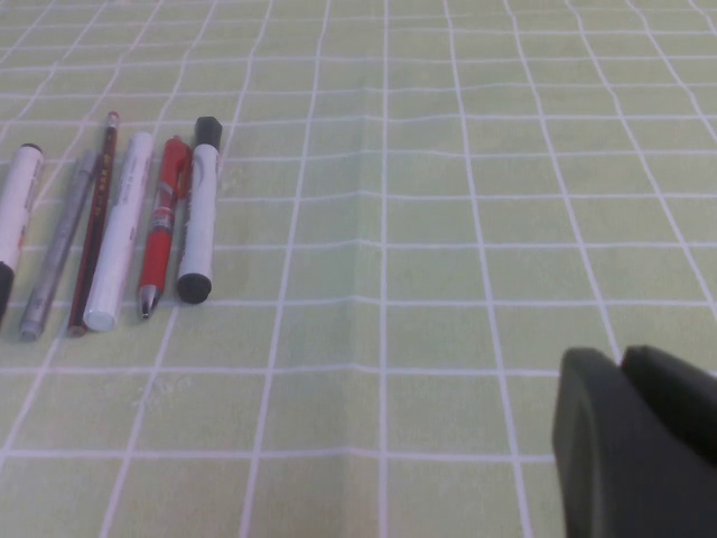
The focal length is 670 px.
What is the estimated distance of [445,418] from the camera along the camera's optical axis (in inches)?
10.35

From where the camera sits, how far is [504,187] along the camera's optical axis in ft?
1.213

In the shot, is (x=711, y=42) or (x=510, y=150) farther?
(x=711, y=42)

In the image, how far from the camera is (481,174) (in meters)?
0.380

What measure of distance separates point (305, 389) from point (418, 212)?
126 millimetres

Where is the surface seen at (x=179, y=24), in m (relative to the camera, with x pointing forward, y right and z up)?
(0.552, -0.137, 0.204)

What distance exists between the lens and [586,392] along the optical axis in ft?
0.327

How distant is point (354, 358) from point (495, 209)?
125 mm

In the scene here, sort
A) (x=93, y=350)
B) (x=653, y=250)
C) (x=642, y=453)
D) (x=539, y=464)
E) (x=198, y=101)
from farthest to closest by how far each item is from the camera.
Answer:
(x=198, y=101) → (x=653, y=250) → (x=93, y=350) → (x=539, y=464) → (x=642, y=453)

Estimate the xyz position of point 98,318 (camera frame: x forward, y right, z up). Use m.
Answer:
(0.300, -0.111, -0.019)

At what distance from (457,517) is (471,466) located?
2.0cm

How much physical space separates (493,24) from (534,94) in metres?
0.111

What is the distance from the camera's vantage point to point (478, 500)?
238 mm

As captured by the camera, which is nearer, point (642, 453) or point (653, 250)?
point (642, 453)

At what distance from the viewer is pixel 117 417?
27.1cm

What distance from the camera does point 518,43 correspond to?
0.497 metres

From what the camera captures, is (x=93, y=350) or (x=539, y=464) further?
(x=93, y=350)

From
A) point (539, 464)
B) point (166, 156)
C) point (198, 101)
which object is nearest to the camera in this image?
point (539, 464)

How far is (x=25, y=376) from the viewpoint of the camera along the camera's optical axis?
289 millimetres

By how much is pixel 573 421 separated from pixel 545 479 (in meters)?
0.146

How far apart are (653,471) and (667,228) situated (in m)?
0.291

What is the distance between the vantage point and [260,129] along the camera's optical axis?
42.7cm

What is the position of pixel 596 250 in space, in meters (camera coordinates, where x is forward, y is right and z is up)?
(0.330, 0.120, 0.013)
